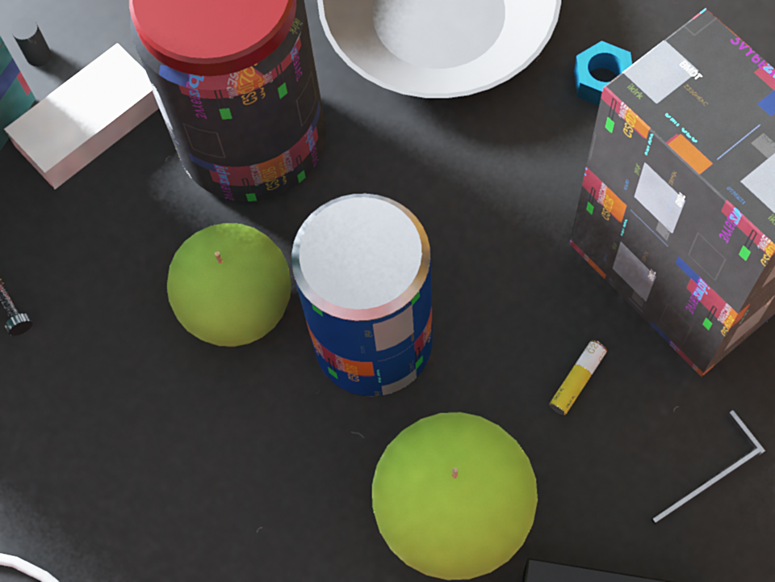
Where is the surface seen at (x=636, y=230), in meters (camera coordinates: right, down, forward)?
(0.126, -0.030, 0.641)

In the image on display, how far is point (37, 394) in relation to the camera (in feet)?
2.31

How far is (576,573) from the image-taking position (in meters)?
0.61

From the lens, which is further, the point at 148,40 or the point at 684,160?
the point at 148,40

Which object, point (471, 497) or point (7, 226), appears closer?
point (471, 497)

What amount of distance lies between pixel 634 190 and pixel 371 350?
15.0cm

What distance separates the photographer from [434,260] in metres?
0.73

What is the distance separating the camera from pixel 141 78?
2.488ft

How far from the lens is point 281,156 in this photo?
0.70 metres

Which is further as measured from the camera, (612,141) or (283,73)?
(283,73)

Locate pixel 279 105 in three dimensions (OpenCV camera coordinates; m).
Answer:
(-0.056, -0.097, 0.662)

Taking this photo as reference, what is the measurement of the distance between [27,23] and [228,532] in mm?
333

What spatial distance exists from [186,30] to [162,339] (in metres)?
0.18

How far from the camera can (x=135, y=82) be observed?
2.484 ft

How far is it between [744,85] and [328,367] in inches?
10.08

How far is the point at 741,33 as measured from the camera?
2.552 ft

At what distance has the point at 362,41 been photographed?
774mm
